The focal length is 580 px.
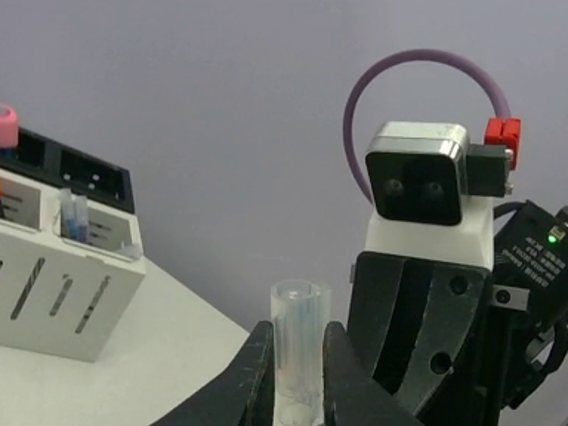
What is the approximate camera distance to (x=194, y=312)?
806mm

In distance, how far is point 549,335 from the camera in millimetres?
367

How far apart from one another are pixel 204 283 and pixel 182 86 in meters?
0.291

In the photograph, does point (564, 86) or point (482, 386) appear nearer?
point (482, 386)

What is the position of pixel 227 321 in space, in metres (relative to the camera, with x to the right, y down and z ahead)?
(-0.082, 0.158, 0.831)

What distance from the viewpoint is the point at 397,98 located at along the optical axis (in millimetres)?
762

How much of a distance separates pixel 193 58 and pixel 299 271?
1.101 ft

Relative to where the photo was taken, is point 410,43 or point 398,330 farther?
point 410,43

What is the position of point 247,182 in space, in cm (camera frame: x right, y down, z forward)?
(-5.1, -4.2, 84.6)

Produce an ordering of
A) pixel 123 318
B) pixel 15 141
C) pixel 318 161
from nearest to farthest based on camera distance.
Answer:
pixel 15 141
pixel 123 318
pixel 318 161

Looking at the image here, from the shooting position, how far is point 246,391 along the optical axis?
97 millimetres

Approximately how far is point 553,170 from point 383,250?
21.60 inches

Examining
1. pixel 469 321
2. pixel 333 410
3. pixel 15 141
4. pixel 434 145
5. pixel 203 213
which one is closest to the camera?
pixel 333 410

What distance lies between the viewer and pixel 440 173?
0.239 meters

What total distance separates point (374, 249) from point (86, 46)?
0.748m

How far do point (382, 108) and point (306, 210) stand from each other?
175 mm

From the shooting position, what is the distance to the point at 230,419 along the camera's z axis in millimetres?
85

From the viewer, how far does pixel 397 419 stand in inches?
3.29

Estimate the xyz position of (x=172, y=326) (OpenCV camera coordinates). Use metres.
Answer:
(-0.145, 0.148, 0.753)

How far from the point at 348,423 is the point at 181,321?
2.352ft

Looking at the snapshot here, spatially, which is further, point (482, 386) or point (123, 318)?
point (123, 318)

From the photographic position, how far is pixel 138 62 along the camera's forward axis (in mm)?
865

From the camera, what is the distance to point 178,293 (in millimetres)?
827
